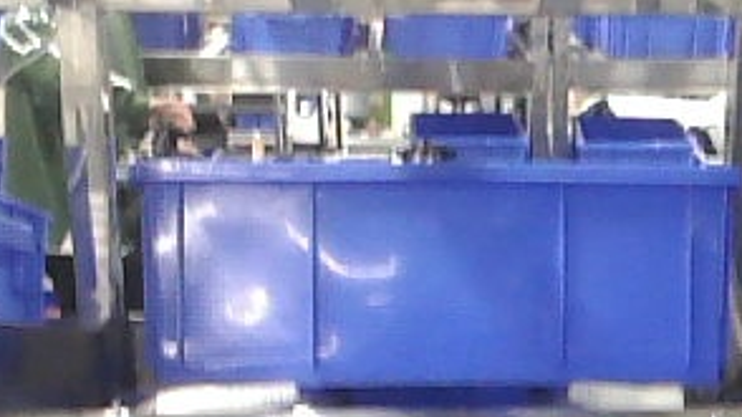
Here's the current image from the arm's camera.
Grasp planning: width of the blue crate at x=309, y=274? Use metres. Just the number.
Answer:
0.161
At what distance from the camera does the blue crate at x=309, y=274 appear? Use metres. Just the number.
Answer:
0.912
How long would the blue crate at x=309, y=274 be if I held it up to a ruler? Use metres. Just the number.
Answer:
0.424
